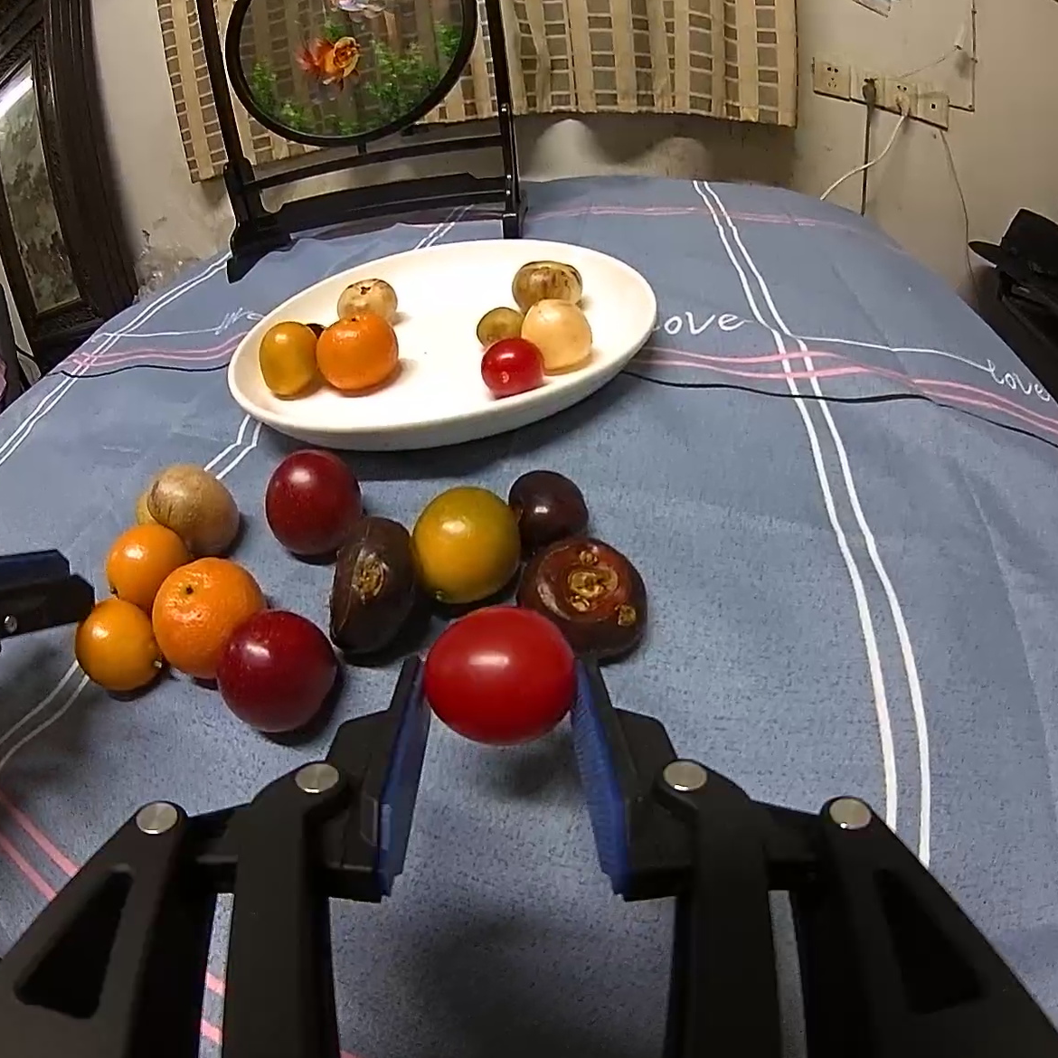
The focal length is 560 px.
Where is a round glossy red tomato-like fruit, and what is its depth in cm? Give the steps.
Position in the image: (498, 674)
Edge pixels: (423, 675), (575, 675)
Apparent size = 575 - 423 = 152 px
Real size ≈ 3.1 cm
Depth = focal length × real size / apparent size = 560 × 3.1 / 152 = 11.4 cm
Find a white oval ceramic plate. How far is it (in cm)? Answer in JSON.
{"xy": [601, 376], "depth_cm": 23.8}
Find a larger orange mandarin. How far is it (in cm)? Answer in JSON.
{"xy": [207, 616], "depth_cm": 16.7}
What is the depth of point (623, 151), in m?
0.970
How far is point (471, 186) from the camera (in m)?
0.539
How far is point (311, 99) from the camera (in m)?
0.471
